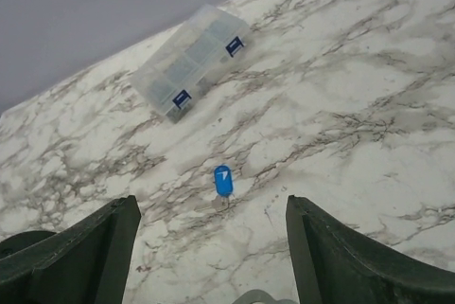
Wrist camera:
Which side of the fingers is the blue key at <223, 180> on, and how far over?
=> 7 millimeters right
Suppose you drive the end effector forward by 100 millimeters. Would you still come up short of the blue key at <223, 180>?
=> yes
